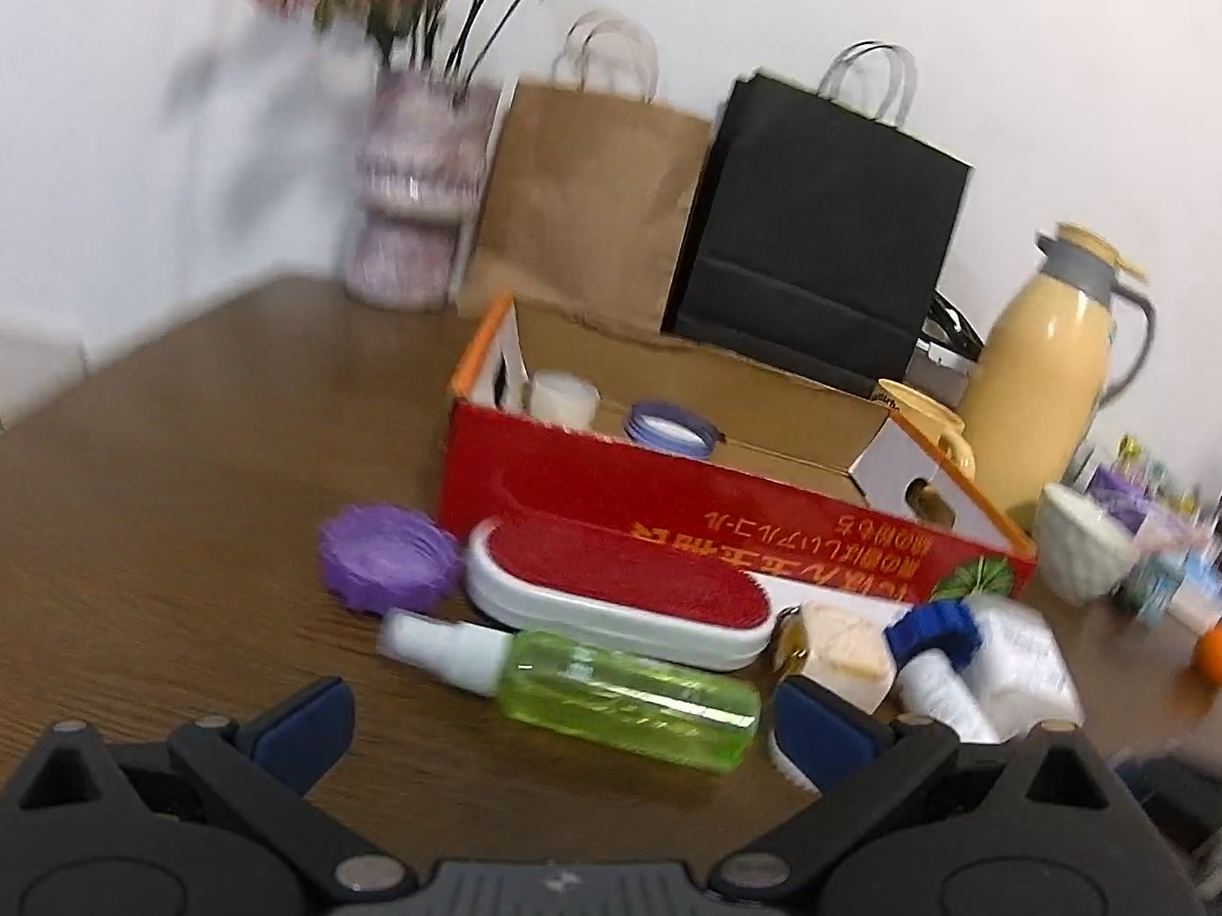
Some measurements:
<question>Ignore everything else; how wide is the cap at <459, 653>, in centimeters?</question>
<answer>1.9 centimeters, roughly.</answer>
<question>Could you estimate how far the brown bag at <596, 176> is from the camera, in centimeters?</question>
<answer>Roughly 58.5 centimeters.</answer>
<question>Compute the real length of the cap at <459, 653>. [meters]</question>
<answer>It's 0.044 meters long.</answer>
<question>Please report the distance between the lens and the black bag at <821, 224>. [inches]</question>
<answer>Roughly 21.7 inches.</answer>
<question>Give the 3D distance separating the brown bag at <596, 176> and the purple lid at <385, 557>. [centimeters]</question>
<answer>Looks like 49.8 centimeters.</answer>
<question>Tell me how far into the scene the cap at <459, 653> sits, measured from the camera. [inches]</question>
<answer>Roughly 8.4 inches.</answer>
